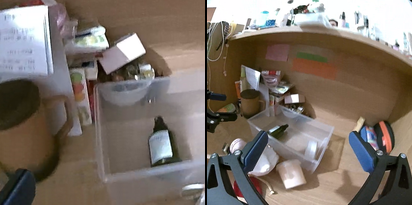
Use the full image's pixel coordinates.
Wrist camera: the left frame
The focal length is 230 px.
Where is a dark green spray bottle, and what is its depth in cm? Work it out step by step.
Pixel: (162, 143)
Edge pixels: (148, 143), (174, 138)
Apparent size = sqrt((174 - 148)^2 + (143 - 138)^2) = 26 px
Physical size ≈ 3.4 cm
Distance from the camera = focal length * physical size / apparent size = 230 * 3.4 / 26 = 30.1 cm
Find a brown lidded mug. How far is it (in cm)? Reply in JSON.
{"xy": [13, 122], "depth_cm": 22.0}
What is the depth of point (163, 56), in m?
0.45
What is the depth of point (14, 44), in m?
0.21
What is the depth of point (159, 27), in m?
0.41
